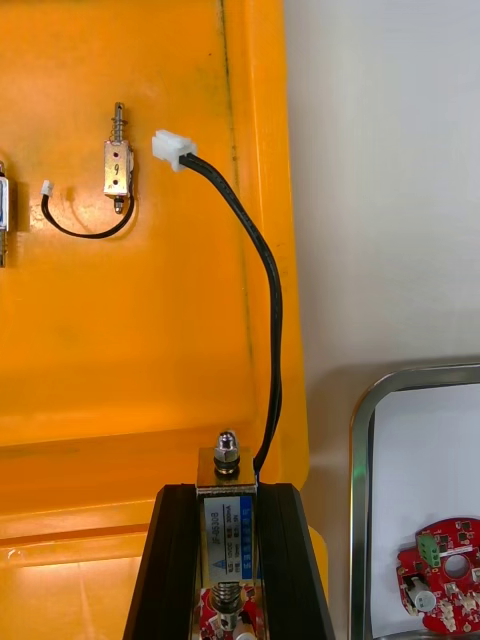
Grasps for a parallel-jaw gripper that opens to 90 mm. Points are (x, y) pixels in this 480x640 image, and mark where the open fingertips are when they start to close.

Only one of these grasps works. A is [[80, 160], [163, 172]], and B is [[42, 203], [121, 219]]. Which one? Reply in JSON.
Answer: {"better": "A", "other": "blocked"}

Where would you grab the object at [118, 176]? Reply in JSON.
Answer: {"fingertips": [[89, 169], [153, 177]]}

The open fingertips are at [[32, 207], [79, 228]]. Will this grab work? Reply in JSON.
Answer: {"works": true}

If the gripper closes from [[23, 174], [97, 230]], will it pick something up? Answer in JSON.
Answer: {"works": true}

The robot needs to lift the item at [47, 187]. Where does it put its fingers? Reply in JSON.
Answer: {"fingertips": [[33, 208], [80, 207]]}

